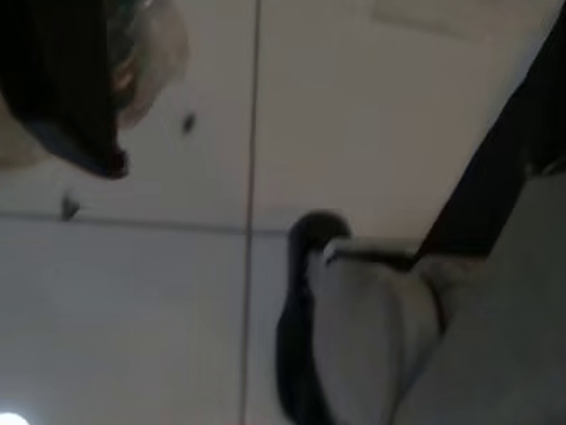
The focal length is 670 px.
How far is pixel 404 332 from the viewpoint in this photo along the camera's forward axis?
0.263 metres

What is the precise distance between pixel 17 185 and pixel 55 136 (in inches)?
21.17

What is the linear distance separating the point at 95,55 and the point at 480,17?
0.709 metres

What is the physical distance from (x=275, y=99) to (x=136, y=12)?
0.157m

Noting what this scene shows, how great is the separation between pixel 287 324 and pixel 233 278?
0.066 m

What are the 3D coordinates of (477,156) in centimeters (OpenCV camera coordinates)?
(19.6, -5.5, 68.4)

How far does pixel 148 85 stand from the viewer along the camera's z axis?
0.645 meters

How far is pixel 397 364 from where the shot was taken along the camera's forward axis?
26.0 cm

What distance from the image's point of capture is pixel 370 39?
0.711 metres

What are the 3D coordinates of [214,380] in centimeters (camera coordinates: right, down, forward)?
(-6.0, 14.8, 57.9)

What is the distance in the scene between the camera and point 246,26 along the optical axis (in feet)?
2.267

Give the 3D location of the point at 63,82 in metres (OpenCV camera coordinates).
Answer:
(-0.029, -0.017, 0.089)

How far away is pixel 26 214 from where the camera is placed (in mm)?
588

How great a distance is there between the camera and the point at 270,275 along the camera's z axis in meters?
0.617

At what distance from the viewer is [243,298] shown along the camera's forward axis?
606mm

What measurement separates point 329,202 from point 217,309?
5.91 inches

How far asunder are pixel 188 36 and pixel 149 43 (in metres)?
0.041

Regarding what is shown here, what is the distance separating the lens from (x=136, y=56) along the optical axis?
64.0 cm
